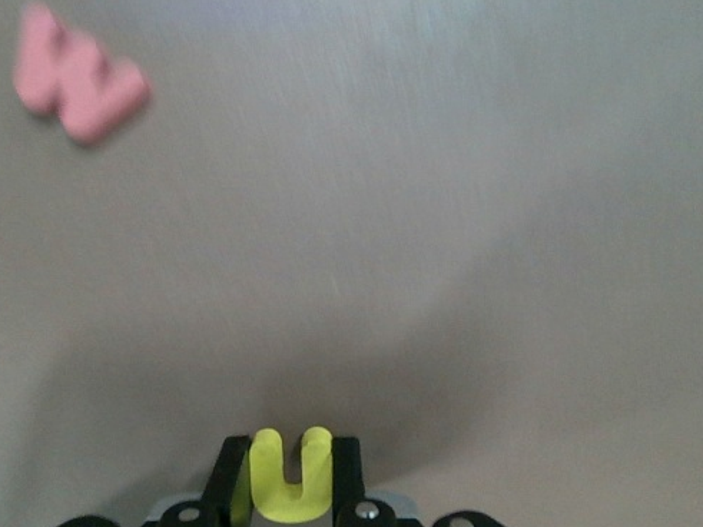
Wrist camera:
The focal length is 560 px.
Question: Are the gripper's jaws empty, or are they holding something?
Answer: The gripper's jaws are holding a yellow U-shaped object.

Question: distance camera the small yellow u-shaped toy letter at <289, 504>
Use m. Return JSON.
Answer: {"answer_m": 0.147}

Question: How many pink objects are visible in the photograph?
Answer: One pink object.

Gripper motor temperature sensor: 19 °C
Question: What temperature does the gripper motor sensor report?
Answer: The gripper motor sensor reports a temperature of 19 °C.

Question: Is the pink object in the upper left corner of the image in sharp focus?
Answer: No, the pink object appears blurred.

